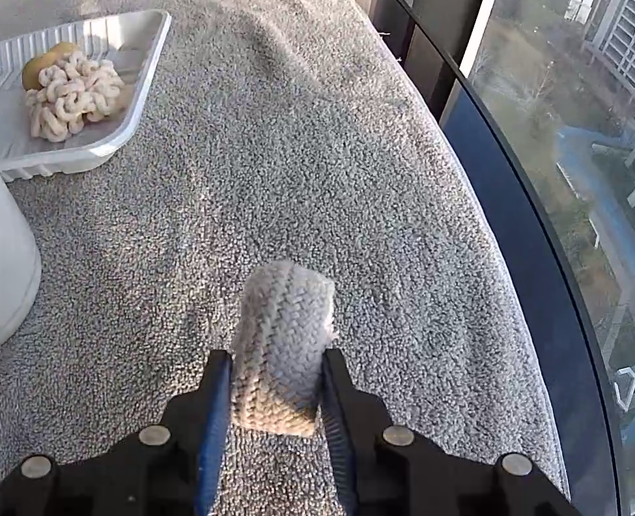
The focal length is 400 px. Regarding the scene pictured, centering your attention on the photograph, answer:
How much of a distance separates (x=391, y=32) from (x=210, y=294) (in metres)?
0.35

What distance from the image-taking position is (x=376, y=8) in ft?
1.35

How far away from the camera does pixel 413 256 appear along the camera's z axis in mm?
200

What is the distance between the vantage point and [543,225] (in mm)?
235

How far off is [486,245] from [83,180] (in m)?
0.23

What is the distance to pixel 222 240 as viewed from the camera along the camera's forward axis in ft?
0.62

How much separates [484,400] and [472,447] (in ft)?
0.07

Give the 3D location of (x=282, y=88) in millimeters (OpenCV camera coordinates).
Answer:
(-22, -119, 264)

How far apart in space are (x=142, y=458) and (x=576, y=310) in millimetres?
234

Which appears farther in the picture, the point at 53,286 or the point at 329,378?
the point at 53,286

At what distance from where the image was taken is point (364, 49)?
31.9 centimetres

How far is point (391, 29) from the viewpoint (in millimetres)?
381

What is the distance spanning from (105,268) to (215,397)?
0.390ft

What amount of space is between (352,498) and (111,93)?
0.24 metres

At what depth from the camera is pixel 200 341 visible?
16.0 cm

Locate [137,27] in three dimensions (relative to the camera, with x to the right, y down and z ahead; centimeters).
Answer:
(-14.9, -20.0, 27.7)

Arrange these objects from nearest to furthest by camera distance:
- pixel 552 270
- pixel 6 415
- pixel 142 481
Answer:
pixel 142 481 → pixel 6 415 → pixel 552 270

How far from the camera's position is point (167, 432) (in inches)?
2.91

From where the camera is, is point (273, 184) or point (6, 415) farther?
point (273, 184)

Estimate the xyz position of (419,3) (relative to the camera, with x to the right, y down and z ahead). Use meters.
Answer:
(0.180, -0.417, 0.550)

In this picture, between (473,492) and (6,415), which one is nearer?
(473,492)

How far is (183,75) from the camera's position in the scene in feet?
0.87

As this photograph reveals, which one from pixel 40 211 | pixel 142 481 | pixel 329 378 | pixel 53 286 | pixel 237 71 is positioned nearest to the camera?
pixel 142 481
